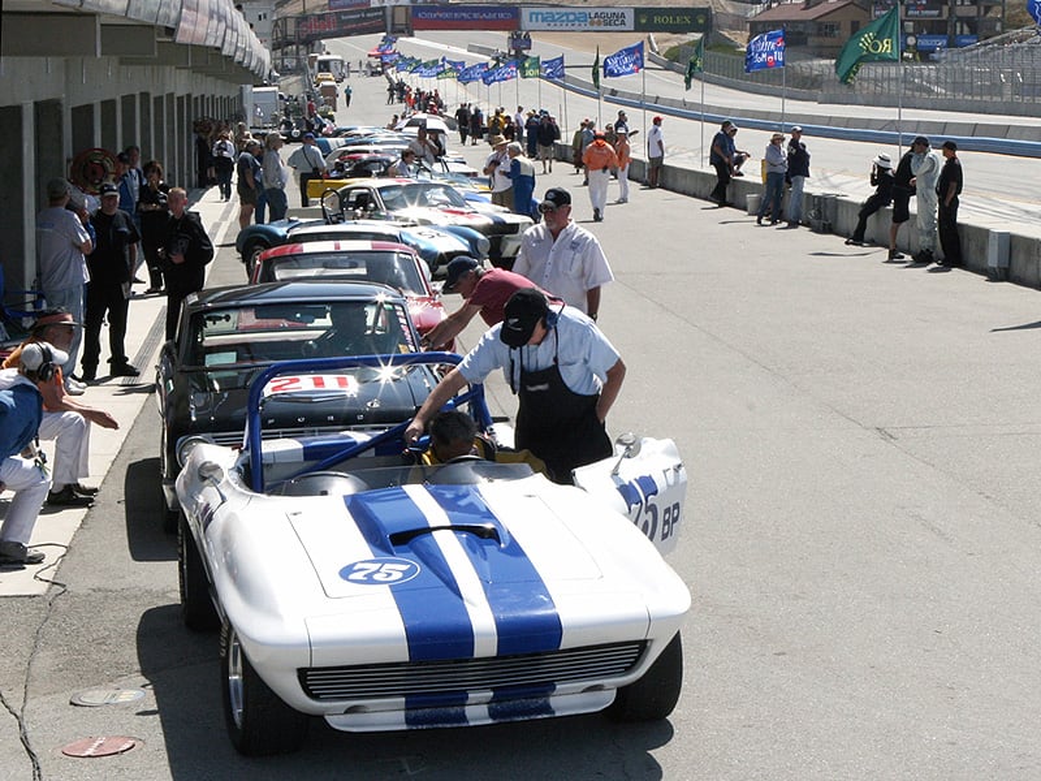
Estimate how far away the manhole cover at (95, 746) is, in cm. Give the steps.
Edges: (62, 749), (137, 745)
True size ≈ 28.2 cm
Size in pixels = sqrt((137 - 62)^2 + (749 - 745)^2) = 75 px
Focal length ≈ 1610 px
Distance from the camera = focal length * true size / size in pixels = 1610 * 28.2 / 75 = 605.4 cm
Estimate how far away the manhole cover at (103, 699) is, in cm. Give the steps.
Edges: (70, 699), (144, 696)
True size ≈ 30.5 cm
Size in pixels = sqrt((144 - 70)^2 + (699 - 696)^2) = 74 px
Distance from the camera = focal length * true size / size in pixels = 1610 * 30.5 / 74 = 663.6 cm
